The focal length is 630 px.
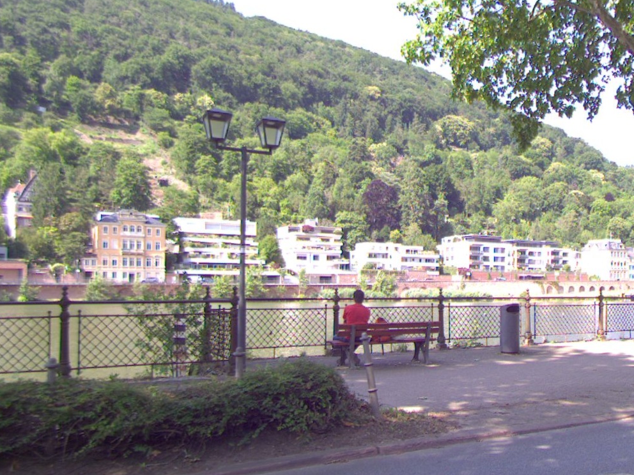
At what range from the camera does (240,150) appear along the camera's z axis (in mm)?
9681

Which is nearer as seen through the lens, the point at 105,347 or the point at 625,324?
the point at 105,347

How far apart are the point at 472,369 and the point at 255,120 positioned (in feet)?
16.6

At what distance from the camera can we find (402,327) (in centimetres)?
1100

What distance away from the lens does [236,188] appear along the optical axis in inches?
379

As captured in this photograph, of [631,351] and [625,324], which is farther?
[625,324]

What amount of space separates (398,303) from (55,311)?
6621 millimetres

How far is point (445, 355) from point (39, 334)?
6.53 metres

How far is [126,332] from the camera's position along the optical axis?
30.6 feet

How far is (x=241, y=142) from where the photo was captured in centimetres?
969

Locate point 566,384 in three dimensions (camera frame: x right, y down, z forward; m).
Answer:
(3.49, 1.99, 8.33)

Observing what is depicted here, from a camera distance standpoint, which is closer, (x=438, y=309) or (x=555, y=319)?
(x=438, y=309)

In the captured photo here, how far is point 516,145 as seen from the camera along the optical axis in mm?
19967

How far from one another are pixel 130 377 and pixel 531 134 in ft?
49.2

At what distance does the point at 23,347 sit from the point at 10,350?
146 mm

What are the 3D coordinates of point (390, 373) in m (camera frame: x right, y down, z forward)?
(1.13, 2.01, 9.57)

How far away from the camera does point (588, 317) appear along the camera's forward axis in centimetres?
1520

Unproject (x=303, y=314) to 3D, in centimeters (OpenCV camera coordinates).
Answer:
(-24, 145, 1251)

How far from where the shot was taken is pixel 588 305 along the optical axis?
15263 millimetres

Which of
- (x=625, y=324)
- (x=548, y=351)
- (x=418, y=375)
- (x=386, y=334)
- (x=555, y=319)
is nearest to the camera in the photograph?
(x=418, y=375)

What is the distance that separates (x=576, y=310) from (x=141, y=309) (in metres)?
10.3

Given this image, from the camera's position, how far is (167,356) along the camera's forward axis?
34.7ft

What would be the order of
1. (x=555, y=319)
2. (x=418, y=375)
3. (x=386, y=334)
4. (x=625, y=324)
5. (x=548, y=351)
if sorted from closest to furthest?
(x=418, y=375), (x=386, y=334), (x=548, y=351), (x=555, y=319), (x=625, y=324)
